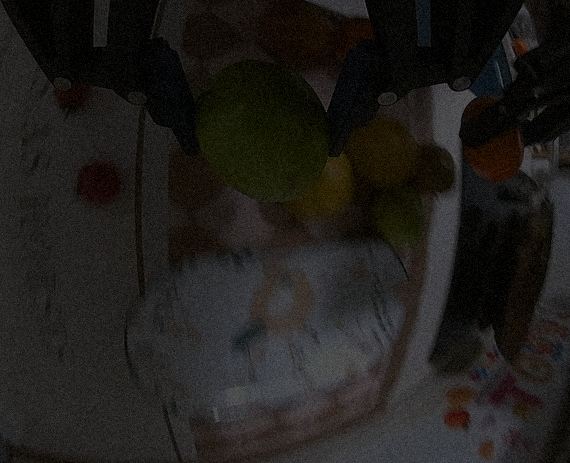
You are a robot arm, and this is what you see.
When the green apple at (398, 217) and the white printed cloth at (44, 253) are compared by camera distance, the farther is the green apple.
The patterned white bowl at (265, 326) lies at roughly 218 mm from the camera.
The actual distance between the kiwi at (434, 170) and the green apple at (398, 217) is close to 63 mm.
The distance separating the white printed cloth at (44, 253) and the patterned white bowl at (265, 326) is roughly 189 mm.
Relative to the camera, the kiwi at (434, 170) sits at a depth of 225 mm.
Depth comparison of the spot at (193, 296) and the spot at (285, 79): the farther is the spot at (193, 296).
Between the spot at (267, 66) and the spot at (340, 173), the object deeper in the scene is the spot at (340, 173).
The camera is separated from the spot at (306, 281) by 227 mm.
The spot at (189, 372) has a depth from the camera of 192 mm.
